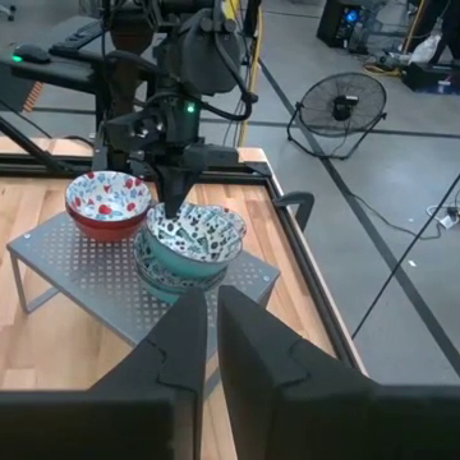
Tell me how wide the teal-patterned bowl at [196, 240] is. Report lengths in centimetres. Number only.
11.6
